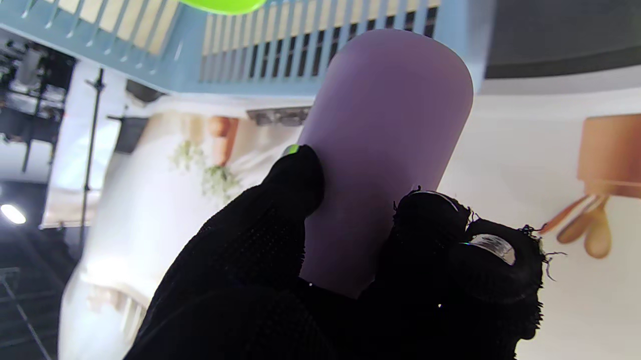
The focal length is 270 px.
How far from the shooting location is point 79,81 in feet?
7.777

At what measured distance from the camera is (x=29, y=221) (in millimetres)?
3588

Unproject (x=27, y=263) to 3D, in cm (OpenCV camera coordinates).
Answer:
(-360.4, 99.7, 341.5)

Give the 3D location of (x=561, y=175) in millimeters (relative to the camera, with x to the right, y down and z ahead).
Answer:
(300, -11, 325)

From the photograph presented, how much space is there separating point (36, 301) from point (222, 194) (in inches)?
153.43

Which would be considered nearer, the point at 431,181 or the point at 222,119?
the point at 431,181

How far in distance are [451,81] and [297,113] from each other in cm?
51.4

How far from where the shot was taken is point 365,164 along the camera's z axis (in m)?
0.112

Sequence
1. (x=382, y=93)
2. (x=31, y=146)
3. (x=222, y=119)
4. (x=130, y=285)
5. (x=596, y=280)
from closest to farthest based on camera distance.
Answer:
(x=382, y=93) < (x=596, y=280) < (x=222, y=119) < (x=130, y=285) < (x=31, y=146)

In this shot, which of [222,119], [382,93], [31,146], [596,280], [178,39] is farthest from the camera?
[31,146]

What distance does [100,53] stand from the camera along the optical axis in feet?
1.174

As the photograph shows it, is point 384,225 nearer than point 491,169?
Yes

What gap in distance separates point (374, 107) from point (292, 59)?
26.7cm

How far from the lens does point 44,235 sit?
3955mm

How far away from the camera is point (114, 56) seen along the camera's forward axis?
37.1 cm

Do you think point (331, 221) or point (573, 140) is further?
point (573, 140)

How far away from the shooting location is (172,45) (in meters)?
0.415

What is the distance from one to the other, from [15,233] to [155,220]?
4.688 metres

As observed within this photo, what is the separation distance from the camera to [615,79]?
1.008 feet

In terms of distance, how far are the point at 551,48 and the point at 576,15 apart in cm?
4.2

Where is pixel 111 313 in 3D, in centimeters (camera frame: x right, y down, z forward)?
(-65.7, 42.3, 89.4)

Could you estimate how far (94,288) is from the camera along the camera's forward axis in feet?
3.027

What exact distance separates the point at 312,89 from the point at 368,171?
9.32 inches
